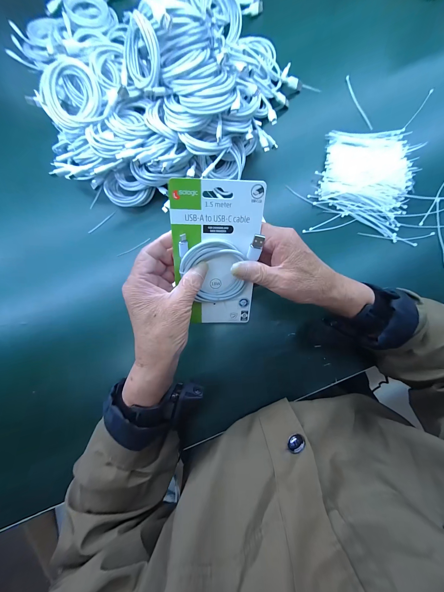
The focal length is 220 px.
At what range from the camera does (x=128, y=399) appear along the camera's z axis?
23.6 centimetres

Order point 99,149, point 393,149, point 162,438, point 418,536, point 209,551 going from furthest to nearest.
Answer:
point 393,149
point 99,149
point 162,438
point 209,551
point 418,536

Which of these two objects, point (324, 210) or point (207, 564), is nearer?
point (207, 564)

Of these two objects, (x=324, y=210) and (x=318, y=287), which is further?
(x=324, y=210)

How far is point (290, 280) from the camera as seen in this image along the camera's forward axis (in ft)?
0.779

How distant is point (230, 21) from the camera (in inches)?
15.85

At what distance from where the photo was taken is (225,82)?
0.989 feet

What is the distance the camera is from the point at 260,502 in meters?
0.208

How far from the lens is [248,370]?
0.365 metres

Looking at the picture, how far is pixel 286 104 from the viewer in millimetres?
398

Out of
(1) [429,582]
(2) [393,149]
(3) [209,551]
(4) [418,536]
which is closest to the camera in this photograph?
(1) [429,582]

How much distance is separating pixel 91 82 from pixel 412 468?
0.637 metres

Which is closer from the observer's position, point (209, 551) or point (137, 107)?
point (209, 551)

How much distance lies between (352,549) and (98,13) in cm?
87.3

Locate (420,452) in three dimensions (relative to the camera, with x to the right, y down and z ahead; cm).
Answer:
(21.1, 16.6, 22.9)

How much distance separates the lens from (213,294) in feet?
0.909

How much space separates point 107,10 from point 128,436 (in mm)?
769

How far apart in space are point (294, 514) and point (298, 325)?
0.745ft

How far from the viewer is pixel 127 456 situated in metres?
0.242

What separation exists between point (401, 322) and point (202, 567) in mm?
295

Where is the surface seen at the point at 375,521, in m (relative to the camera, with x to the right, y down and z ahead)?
(0.125, 0.184, 0.176)

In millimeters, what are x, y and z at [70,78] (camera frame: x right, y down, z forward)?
(-225, -322, 321)

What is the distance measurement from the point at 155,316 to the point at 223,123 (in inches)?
11.88
